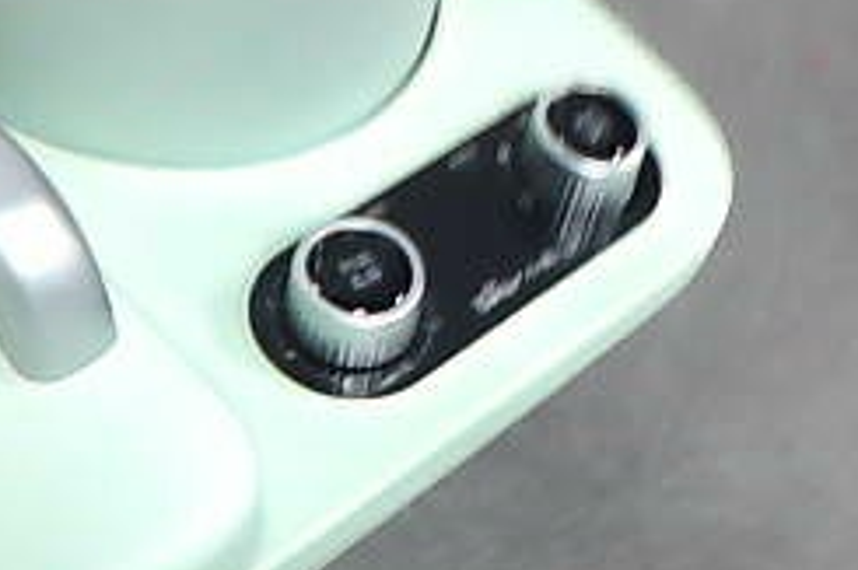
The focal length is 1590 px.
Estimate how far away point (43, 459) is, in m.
0.336
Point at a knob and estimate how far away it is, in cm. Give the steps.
Pixel: (362, 274)
Endpoints: (357, 218), (357, 368)
Apparent size = 368 − 218 = 150 px
True size ≈ 3.9 cm
Depth = focal length × true size / apparent size = 1590 × 3.9 / 150 = 41.3 cm
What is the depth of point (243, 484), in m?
0.348
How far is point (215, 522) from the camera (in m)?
0.343
